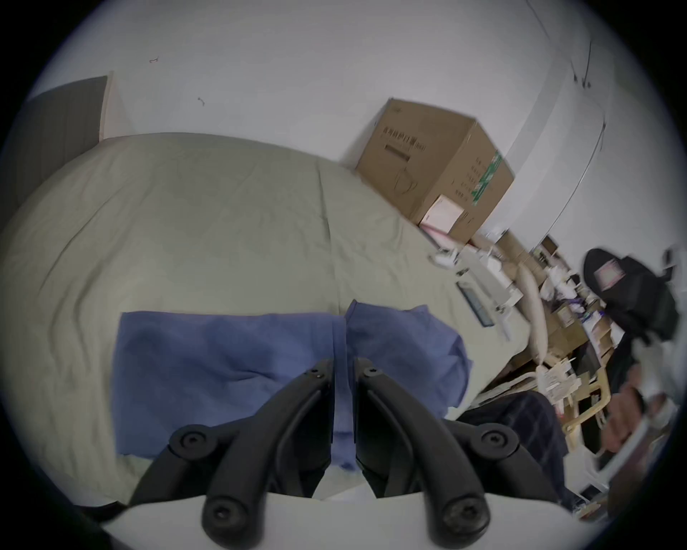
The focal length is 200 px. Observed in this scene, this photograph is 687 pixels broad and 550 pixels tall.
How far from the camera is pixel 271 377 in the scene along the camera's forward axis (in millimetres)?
169

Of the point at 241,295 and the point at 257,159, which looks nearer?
the point at 241,295

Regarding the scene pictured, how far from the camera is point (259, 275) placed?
0.253 meters

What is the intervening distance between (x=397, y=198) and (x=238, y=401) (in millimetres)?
889

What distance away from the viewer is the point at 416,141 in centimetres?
73.0

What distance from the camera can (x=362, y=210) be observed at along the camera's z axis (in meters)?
0.598

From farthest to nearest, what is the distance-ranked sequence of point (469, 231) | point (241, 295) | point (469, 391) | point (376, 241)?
point (469, 231) → point (376, 241) → point (469, 391) → point (241, 295)

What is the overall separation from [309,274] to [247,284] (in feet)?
0.312

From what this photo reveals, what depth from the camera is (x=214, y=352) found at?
0.156 m

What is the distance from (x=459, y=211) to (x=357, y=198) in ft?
1.660

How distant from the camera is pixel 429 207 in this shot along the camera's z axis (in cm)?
73.7

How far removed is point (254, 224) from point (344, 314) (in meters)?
0.216

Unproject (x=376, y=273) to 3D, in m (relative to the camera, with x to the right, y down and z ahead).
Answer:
(0.062, -0.006, 0.381)

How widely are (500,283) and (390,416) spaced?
2.505ft

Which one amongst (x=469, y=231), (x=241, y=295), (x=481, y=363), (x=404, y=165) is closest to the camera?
(x=241, y=295)

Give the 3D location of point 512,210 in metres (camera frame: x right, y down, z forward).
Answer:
(1.986, -0.776, 1.771)

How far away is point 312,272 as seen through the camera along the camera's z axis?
0.991 ft

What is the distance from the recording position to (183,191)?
0.301 metres

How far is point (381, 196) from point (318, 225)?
0.558m

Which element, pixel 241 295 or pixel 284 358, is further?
pixel 241 295

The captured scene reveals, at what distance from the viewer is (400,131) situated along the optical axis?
807mm

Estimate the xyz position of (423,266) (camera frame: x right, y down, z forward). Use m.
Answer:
(0.210, -0.024, 0.511)

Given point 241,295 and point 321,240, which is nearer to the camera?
point 241,295
